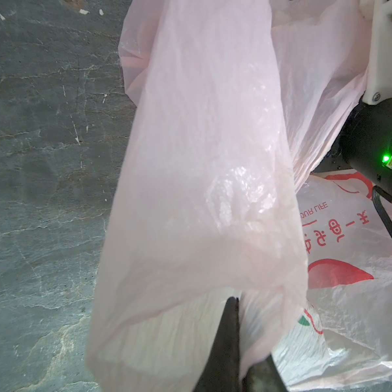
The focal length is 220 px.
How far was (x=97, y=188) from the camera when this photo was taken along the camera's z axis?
22.1 centimetres

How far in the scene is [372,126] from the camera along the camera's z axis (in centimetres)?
10.9

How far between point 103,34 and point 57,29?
0.118ft

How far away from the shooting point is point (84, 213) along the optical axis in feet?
0.714

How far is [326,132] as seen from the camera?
0.108 meters

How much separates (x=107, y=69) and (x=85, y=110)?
43mm

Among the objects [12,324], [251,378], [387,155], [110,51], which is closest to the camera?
[251,378]

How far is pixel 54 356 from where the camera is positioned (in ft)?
0.689

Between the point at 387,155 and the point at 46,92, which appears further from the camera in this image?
the point at 46,92

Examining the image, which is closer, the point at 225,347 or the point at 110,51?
the point at 225,347

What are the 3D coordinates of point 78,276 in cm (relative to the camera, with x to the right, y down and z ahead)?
(-9.7, 6.4, 21.5)

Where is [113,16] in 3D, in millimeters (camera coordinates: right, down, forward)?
(-78, -165, 228)

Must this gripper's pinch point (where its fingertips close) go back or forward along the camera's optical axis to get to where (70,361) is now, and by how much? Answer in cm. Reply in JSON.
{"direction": "forward", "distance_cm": 11.8}

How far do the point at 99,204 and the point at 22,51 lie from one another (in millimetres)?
133

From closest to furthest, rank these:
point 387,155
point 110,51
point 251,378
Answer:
point 251,378 < point 387,155 < point 110,51

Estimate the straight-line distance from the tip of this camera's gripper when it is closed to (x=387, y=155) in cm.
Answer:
11.5

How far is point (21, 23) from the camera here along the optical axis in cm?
21.2

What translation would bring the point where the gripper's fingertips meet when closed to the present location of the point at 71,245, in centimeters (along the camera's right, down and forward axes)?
(-12.1, -0.8, 12.1)

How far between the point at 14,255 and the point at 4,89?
12.4cm

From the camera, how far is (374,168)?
11.3 cm

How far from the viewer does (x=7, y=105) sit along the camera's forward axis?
20.8 centimetres

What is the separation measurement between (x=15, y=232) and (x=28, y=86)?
0.112 m

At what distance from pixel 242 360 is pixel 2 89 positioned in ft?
0.825

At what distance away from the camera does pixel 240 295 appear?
9.1 cm

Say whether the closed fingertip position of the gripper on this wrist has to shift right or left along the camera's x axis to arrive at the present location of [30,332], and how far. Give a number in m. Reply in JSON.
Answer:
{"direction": "left", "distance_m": 0.144}

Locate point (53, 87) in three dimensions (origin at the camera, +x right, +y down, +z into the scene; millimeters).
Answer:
(-120, -89, 216)
